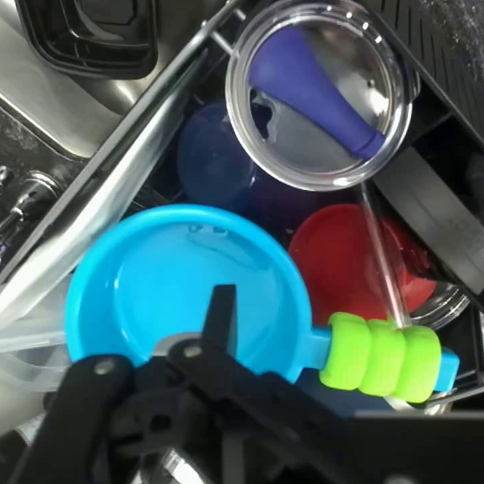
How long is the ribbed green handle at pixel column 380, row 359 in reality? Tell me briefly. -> About 5.3 centimetres, I think.
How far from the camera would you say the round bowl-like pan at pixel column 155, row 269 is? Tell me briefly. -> Estimated at 27.1 centimetres.
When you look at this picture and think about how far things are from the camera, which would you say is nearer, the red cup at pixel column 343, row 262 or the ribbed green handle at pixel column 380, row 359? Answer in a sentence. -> The ribbed green handle is closest.
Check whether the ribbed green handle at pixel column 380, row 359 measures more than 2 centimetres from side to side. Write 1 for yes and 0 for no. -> 1
